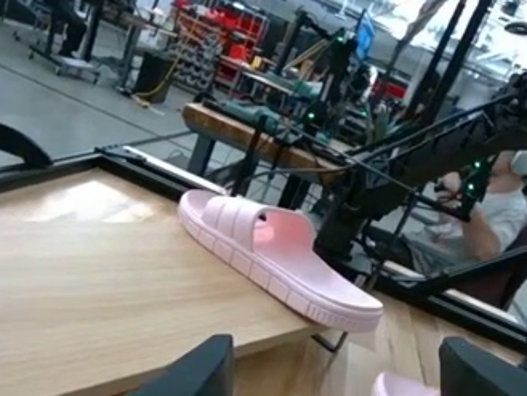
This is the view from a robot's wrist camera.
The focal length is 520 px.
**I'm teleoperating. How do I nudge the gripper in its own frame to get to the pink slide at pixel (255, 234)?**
5.0 cm left, 7.9 cm down, 37.6 cm forward

